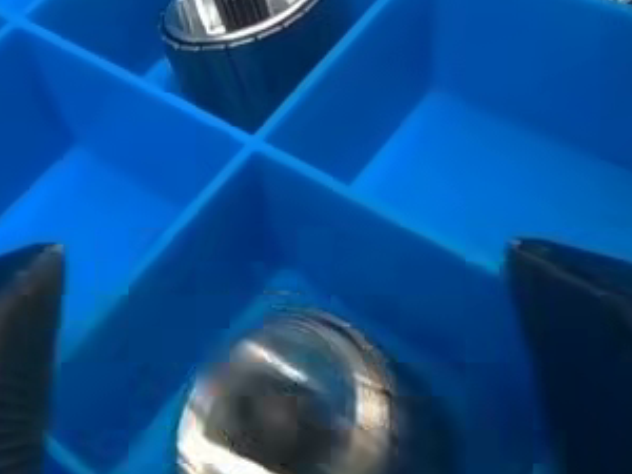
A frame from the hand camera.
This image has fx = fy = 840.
1. Ranking the spot at pixel (456, 453) and the spot at pixel (504, 22) by distance from the camera, which comes out farther?
the spot at pixel (504, 22)
2. Depth reading at the spot at pixel (453, 53)?
15.8 centimetres
3. Along the viewing direction, how far away is the spot at pixel (609, 188)?
15.1 centimetres
4. Tell which is farther away: the roller at (302, 435) or the spot at pixel (607, 293).
the roller at (302, 435)
